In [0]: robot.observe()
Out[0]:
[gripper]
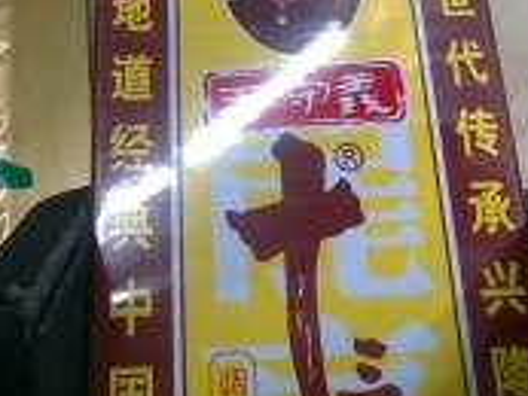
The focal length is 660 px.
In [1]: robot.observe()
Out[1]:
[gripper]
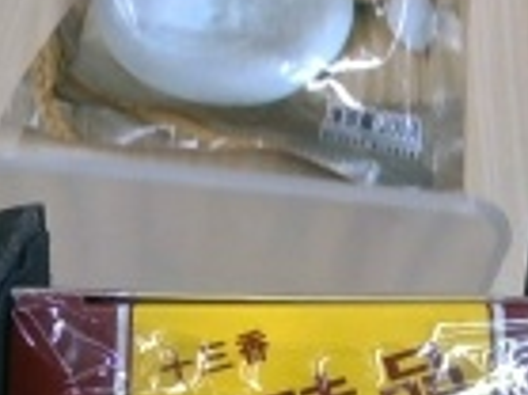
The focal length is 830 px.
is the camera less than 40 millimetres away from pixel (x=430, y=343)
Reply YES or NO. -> NO
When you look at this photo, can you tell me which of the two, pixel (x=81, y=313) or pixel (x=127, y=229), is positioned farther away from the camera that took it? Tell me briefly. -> Pixel (x=127, y=229), by depth.
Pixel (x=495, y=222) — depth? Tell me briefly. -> About 170 millimetres from the camera.
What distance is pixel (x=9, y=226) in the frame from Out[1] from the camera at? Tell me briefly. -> I'd say 89 millimetres.
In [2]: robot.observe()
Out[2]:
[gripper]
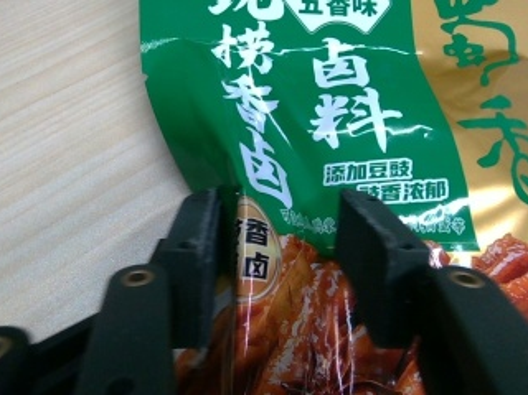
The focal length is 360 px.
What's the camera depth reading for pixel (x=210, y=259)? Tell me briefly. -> I'd estimate 79 millimetres.
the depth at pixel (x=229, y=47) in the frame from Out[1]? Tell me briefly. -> About 271 millimetres from the camera.
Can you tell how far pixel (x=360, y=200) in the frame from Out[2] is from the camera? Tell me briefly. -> Depth: 89 millimetres.
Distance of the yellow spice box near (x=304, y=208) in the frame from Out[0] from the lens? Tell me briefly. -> It's roughly 78 millimetres from the lens.
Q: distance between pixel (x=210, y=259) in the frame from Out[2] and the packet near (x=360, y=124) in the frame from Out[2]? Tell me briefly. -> It comes to 70 millimetres.
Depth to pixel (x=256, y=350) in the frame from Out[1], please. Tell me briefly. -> 79 millimetres, roughly.
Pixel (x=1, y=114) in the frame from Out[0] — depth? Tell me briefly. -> About 114 millimetres from the camera.
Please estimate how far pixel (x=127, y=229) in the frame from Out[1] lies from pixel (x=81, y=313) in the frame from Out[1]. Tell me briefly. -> About 98 millimetres, straight-line.
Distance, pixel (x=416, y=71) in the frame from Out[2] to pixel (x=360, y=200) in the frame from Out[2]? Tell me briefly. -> Around 71 millimetres, point to point.
